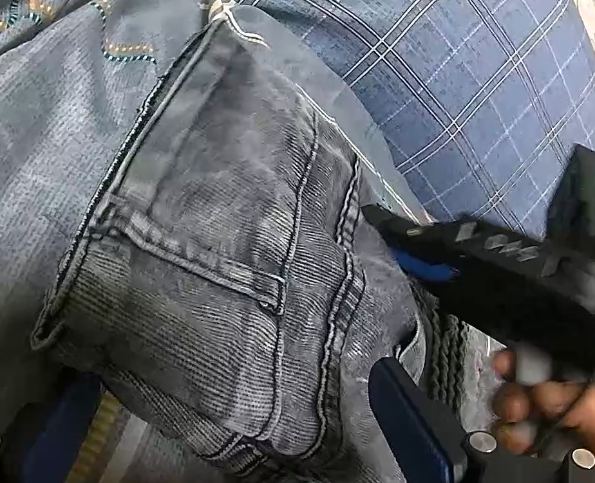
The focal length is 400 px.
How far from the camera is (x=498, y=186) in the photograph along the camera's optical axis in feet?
1.797

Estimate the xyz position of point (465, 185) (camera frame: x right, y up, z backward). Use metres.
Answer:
(0.246, 0.081, -0.542)

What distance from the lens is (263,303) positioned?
12.1 centimetres

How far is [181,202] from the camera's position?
11.9 centimetres

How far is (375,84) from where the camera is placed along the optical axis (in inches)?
17.43

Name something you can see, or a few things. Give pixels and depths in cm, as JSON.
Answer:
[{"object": "blue plaid pillow", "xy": [446, 27], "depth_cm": 40.9}, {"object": "folded pants", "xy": [234, 291], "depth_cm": 11.5}]

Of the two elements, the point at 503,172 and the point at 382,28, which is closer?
the point at 382,28

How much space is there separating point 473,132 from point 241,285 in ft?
1.591

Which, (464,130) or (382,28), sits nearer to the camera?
(382,28)

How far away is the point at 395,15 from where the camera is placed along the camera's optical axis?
0.392 m

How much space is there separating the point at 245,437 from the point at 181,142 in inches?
3.83

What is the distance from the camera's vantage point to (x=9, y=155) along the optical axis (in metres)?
0.098

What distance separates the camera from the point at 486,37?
0.423 metres

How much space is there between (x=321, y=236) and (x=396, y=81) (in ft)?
1.190

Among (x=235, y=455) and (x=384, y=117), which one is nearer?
(x=235, y=455)

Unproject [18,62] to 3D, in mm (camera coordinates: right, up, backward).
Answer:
(-93, 65, -103)

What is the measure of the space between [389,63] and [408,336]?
0.357m

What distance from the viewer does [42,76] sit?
0.112 metres
